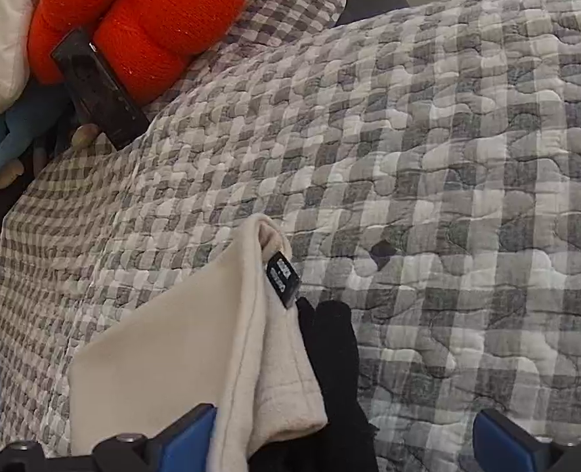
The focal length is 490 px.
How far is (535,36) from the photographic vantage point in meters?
0.241

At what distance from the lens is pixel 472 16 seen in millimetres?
285

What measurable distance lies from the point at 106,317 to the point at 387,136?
27.0cm

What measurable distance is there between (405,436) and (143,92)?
0.485m

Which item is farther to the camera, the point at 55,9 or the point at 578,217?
the point at 55,9

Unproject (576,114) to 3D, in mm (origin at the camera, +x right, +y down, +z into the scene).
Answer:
(135, -63, 202)

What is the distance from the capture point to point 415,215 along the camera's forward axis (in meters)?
0.235

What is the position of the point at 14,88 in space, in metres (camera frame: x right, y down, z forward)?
(-0.369, -0.205, 0.557)

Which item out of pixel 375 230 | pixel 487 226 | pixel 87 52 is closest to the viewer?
pixel 487 226

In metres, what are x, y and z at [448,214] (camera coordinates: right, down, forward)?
(0.073, -0.011, 0.221)

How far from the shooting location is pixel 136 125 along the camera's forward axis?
54.4 centimetres

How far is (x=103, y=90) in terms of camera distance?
0.526 meters

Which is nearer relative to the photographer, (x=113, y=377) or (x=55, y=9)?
(x=113, y=377)

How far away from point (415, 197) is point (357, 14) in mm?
552

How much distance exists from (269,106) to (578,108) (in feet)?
0.784

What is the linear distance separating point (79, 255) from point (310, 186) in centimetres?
34.2

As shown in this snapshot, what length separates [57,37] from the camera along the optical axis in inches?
21.51

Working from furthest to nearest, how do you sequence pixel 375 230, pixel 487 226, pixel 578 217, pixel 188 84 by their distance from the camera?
pixel 188 84, pixel 375 230, pixel 487 226, pixel 578 217

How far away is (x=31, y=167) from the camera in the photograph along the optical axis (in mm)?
815

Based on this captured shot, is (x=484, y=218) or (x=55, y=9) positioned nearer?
(x=484, y=218)

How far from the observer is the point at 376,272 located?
23.2cm

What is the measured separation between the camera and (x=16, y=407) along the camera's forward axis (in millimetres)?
488

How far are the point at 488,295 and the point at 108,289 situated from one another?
1.059 ft
